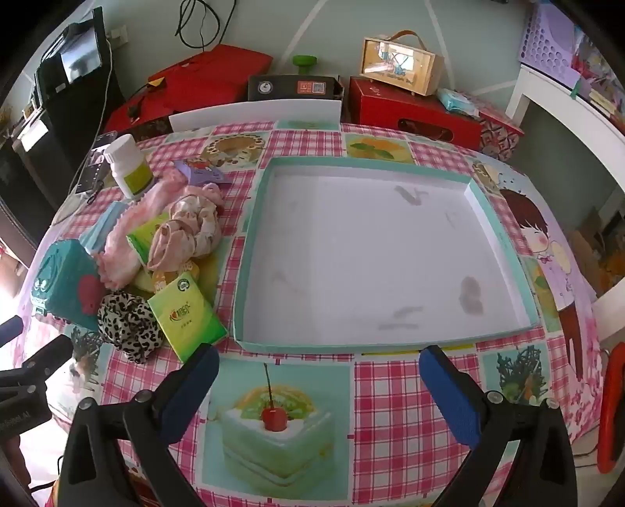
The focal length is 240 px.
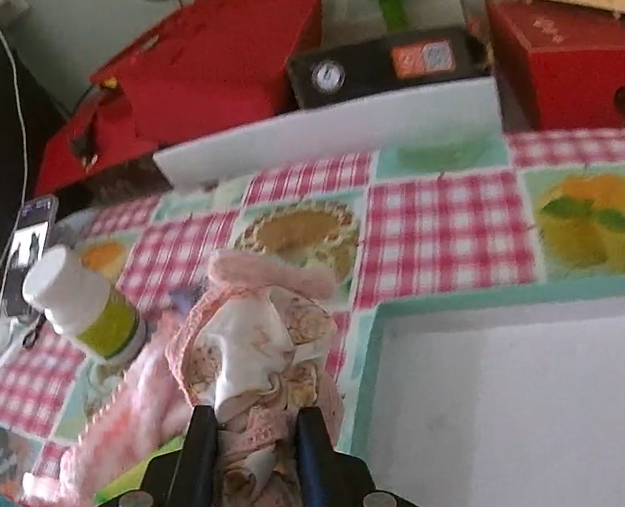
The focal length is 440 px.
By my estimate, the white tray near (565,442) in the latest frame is 17.7cm from the camera.
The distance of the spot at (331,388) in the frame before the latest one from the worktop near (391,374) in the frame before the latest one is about 5.0cm.
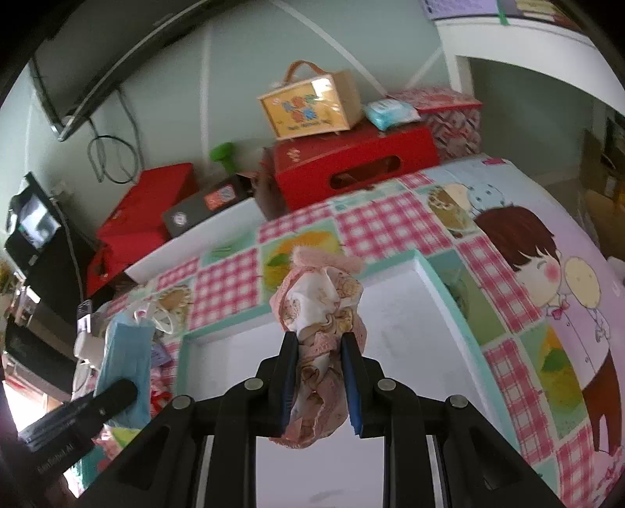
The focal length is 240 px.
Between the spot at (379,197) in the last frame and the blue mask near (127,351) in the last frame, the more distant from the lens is the spot at (379,197) in the last frame.
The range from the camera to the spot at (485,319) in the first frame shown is 19.9cm.
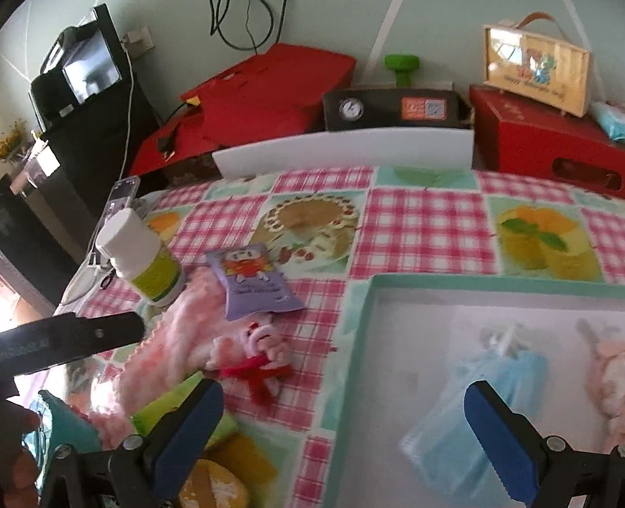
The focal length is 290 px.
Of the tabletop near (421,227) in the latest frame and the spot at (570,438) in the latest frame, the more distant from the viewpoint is the tabletop near (421,227) in the latest frame.
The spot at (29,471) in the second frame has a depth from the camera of 27.9cm.
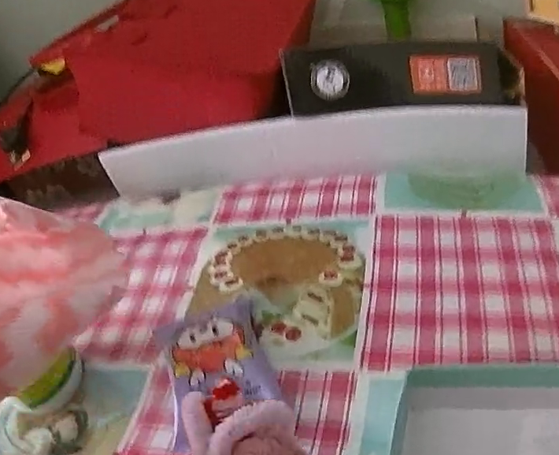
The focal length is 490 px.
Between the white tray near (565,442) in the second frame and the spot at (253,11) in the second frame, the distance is 58.7cm.
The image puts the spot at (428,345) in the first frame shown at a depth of 17.4cm.
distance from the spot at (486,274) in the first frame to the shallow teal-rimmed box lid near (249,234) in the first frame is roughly 26.0cm
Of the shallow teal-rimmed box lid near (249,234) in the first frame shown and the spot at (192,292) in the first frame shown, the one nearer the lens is the spot at (192,292) in the first frame shown.
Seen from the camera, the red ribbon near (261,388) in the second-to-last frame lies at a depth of 17.1cm.
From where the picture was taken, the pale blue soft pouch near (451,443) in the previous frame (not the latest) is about 10.8cm away.
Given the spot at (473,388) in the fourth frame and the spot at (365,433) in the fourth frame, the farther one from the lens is the spot at (365,433) in the fourth frame.
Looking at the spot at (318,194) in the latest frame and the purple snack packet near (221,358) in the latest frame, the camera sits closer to the purple snack packet near (221,358) in the latest frame.
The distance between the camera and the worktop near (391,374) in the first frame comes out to 17.7cm.
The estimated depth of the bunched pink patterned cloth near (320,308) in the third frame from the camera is 11.4cm.
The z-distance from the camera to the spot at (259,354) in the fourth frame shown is 18.0cm.
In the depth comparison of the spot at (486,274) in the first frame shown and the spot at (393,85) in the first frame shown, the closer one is the spot at (486,274) in the first frame shown.
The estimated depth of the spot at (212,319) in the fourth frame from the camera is 22.8cm.
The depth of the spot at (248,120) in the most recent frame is 42.7cm.
